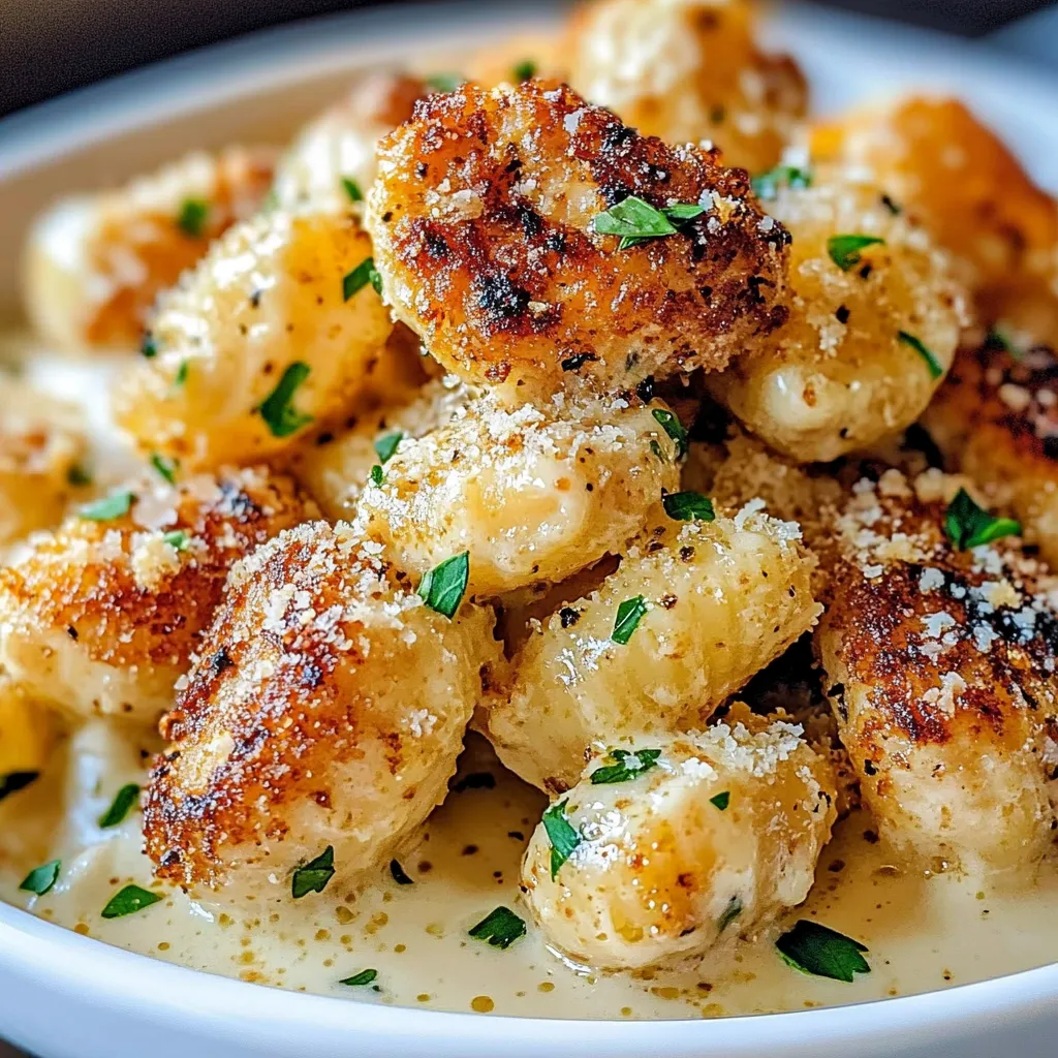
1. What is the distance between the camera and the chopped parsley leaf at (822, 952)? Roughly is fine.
19 centimetres from the camera.
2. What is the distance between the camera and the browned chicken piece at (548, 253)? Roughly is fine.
19 centimetres from the camera.
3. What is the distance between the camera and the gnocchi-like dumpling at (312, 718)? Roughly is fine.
18 centimetres from the camera.
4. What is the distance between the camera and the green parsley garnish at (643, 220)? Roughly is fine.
19 centimetres from the camera.
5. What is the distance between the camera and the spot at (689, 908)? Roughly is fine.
18 centimetres from the camera.
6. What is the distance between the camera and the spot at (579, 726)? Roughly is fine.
19 centimetres from the camera.
